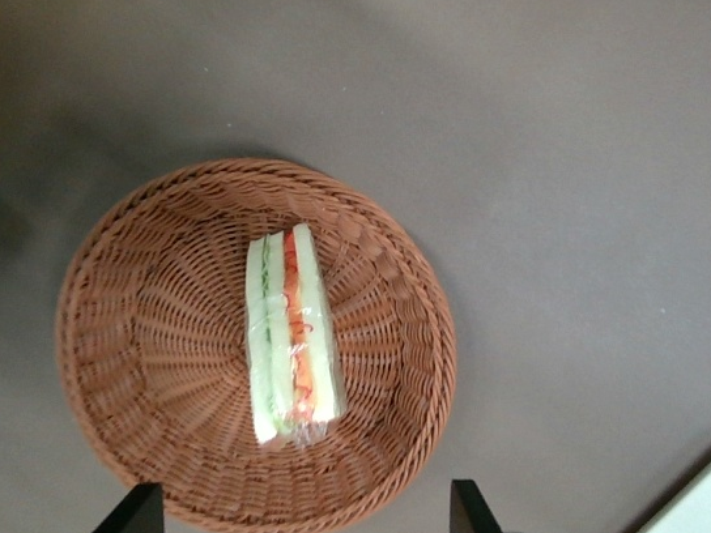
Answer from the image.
Compute the depth of the spot at pixel (597, 429) in camera coordinates.
Answer: About 16.3 inches
How far is the spot at pixel (5, 145) to the spot at pixel (356, 37)?
Answer: About 11.1 inches
Please report the distance between the lens and the spot at pixel (477, 89).
Answer: About 14.7 inches
For this image, determine the depth of the spot at pixel (356, 37).
Answer: About 14.7 inches
Tell me the distance from the viewpoint to the spot at pixel (566, 405).
Answer: About 16.2 inches
I want to know how far the spot at pixel (644, 306) is from the camera.
Answer: About 15.5 inches
depth from camera for the spot at pixel (5, 145)
Answer: About 16.0 inches
